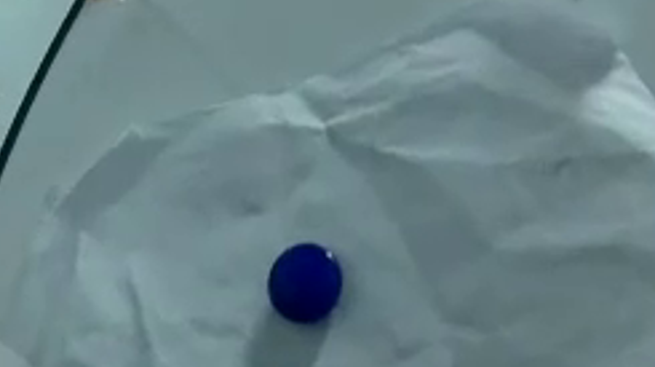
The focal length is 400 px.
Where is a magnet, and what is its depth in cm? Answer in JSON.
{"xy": [308, 282], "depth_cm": 14.3}
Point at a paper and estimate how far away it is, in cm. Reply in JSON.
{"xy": [530, 199], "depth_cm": 12.2}
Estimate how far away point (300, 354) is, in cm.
14.1
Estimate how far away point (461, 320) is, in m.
0.120
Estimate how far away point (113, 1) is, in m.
0.347
